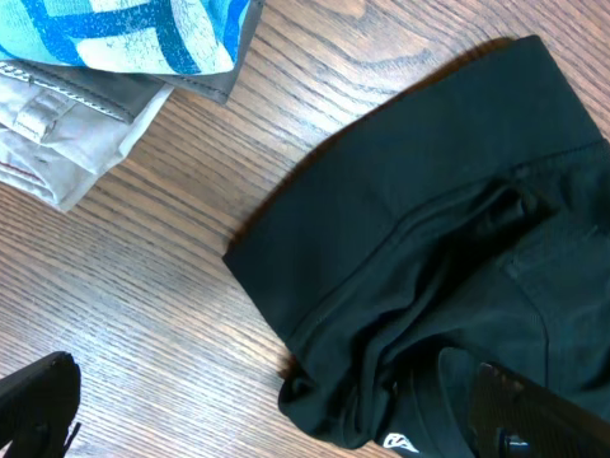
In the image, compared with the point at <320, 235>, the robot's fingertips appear lower.
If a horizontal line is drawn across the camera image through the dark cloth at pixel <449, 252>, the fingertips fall below it.
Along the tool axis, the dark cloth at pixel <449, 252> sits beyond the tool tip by 116 mm.
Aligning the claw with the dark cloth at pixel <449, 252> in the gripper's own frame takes 90 mm right and 32 mm down.
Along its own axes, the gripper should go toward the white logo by 62 mm right and 117 mm down.
